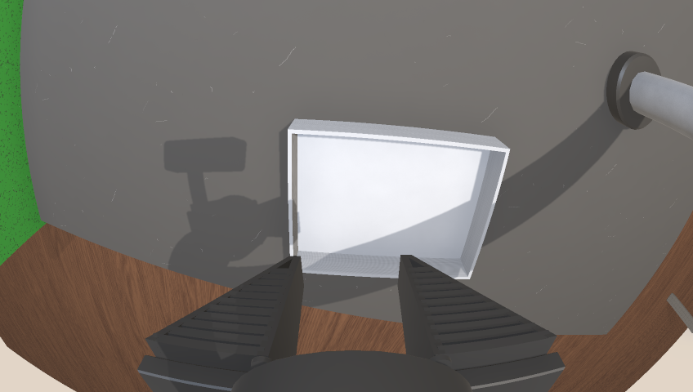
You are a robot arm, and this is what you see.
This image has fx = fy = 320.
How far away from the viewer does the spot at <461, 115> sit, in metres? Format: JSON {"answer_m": 0.286}
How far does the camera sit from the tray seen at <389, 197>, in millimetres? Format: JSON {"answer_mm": 324}
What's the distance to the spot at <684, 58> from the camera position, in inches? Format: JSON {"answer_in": 8.9}
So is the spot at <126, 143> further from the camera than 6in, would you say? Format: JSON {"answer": true}
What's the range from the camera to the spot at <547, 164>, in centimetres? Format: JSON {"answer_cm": 30.6}
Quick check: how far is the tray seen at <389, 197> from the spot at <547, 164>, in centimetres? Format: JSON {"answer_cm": 18.0}
